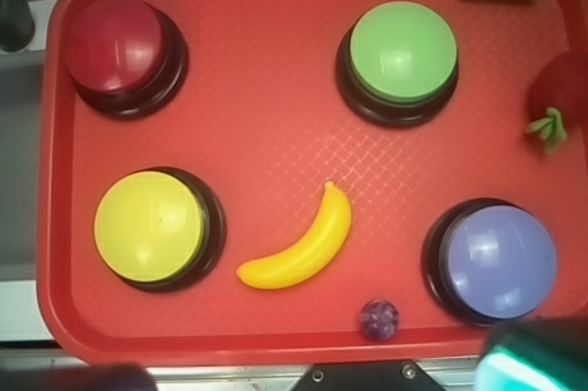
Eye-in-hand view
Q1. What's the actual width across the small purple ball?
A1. About 0.026 metres

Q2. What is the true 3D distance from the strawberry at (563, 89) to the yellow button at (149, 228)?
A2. About 0.283 metres

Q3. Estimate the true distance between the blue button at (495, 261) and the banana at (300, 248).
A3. About 0.123 metres

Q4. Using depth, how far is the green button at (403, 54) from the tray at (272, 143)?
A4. About 0.107 metres

